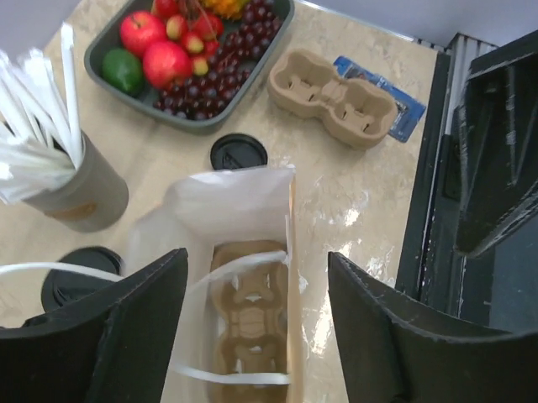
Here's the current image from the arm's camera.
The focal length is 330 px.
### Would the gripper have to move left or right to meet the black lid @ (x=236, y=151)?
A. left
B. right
A

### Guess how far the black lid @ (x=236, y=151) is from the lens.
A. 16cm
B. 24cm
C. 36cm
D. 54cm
D

